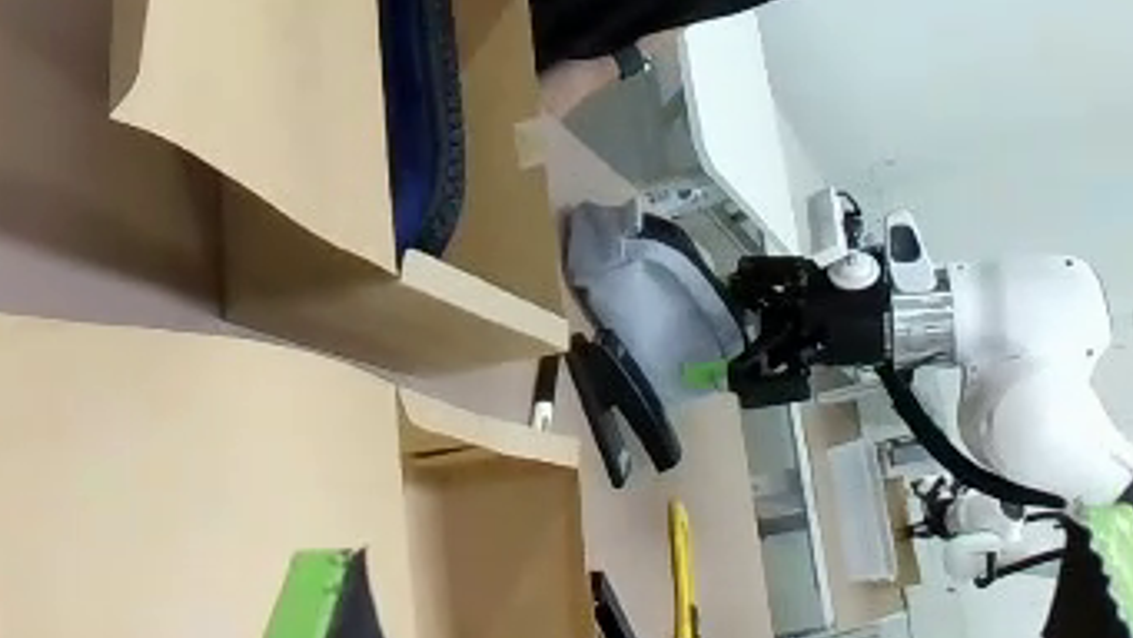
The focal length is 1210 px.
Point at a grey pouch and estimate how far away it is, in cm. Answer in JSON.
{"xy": [642, 280], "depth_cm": 90.6}
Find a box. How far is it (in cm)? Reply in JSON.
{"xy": [134, 480], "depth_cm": 30.6}
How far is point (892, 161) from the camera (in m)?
3.975
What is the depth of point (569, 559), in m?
0.593
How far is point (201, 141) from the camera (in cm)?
33.3
